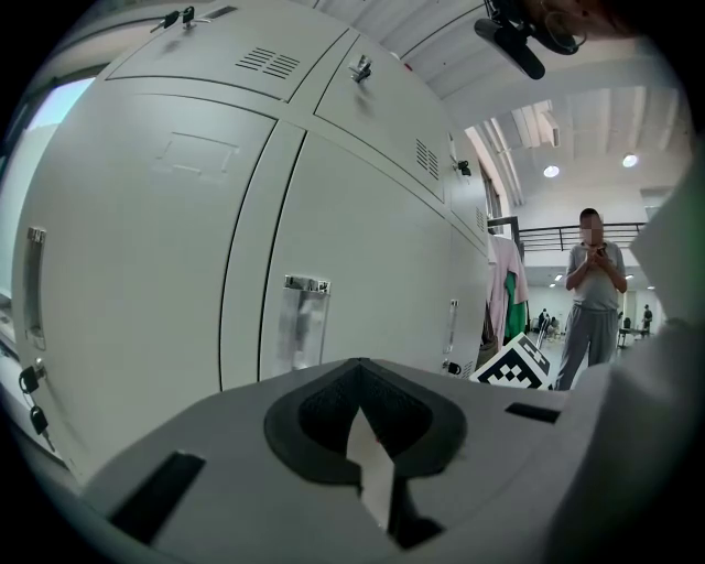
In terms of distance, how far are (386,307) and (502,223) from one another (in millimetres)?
3331

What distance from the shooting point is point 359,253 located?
0.171 metres

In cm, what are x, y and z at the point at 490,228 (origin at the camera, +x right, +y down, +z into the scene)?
(250.3, -96.4, 249.3)

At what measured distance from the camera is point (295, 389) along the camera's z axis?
2.76 inches

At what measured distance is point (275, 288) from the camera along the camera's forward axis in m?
0.126

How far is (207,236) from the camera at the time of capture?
0.096 m

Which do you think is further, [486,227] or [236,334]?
[486,227]

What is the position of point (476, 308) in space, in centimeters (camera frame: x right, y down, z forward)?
(33.0, 7.7, 39.1)

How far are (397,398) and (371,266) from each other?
0.133m

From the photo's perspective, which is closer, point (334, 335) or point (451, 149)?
point (334, 335)

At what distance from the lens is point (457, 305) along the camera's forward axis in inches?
12.30

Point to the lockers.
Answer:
(144, 275)

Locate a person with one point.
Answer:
(595, 296)

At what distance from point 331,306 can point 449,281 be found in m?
0.243

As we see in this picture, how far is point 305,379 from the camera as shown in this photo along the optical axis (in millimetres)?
80

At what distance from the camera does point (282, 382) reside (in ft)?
0.247

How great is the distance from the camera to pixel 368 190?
0.177 metres

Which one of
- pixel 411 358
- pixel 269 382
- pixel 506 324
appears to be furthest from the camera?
pixel 506 324

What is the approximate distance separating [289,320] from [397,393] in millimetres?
100
